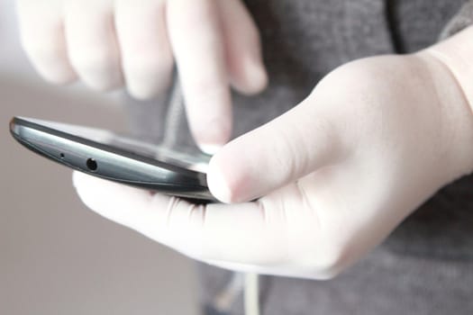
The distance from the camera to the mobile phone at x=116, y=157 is 30 cm.
